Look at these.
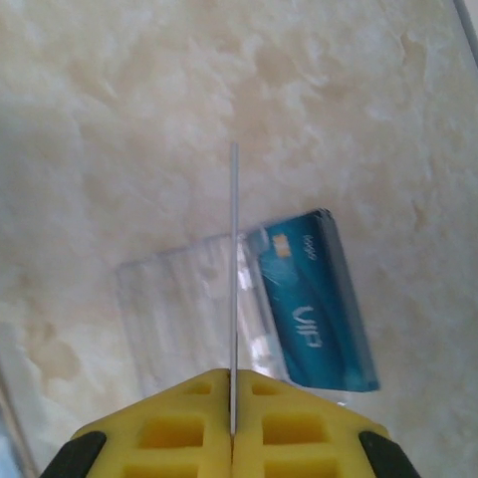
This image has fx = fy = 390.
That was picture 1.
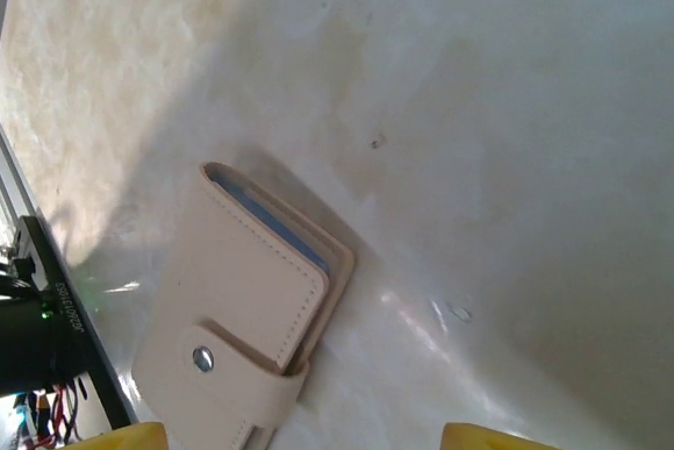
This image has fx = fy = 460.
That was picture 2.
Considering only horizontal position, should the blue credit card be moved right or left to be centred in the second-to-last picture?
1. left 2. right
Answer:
1
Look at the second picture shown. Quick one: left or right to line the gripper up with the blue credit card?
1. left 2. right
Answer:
1
